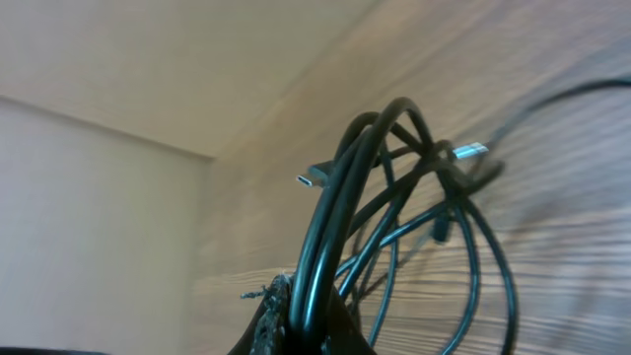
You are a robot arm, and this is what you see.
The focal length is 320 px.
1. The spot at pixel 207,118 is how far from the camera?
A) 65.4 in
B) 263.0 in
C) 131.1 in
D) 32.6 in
D
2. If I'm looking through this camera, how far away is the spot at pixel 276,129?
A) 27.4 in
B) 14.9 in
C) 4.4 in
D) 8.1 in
A
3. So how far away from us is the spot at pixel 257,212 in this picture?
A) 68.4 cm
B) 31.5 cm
A
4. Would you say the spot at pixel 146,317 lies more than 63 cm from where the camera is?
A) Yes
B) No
A
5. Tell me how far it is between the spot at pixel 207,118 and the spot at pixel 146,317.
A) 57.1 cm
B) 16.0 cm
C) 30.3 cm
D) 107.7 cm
A
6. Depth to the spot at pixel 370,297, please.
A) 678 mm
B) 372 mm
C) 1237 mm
B
